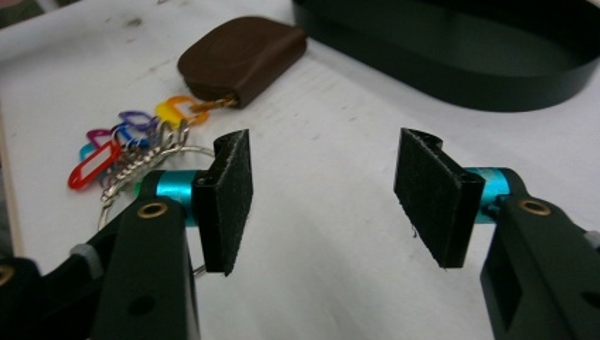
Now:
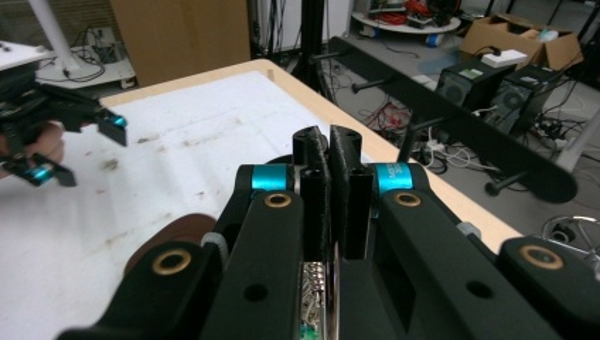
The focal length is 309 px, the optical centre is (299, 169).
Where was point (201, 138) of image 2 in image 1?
out of view
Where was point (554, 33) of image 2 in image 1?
out of view
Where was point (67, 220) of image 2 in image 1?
[102, 64]
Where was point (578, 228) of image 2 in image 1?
out of view
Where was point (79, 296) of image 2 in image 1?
[135, 108]
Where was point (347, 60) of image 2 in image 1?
out of view
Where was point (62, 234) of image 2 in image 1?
[102, 73]
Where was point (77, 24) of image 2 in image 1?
out of view
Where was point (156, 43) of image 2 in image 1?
out of view
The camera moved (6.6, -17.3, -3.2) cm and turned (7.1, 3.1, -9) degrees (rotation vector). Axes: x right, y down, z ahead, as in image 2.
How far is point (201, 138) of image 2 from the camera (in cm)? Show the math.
Same point in image 1: out of view, so can't triangulate
Depth by eye: about 50.6 cm
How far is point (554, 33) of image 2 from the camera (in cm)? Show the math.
Same point in image 1: out of view, so can't triangulate
Depth by eye: about 190.0 cm
